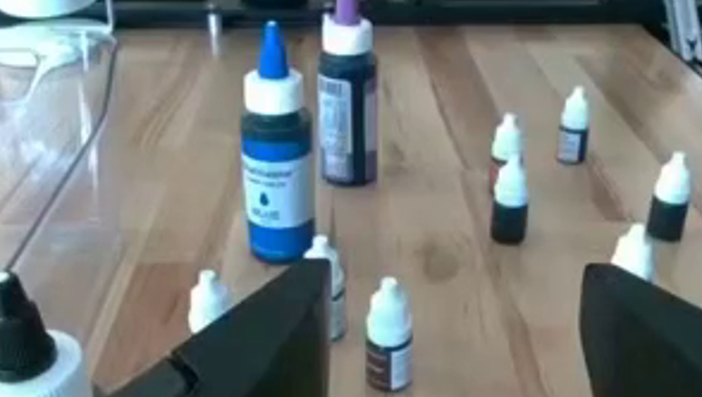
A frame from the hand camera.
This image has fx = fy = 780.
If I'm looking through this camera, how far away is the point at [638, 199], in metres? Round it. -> Approximately 0.44 m.
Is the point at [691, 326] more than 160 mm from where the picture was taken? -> no
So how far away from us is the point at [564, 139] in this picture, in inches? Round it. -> 19 in from the camera.
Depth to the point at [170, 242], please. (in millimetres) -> That's 416 mm.
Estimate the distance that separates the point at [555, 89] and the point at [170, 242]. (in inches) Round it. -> The distance is about 13 in.
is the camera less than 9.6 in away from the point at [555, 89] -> no
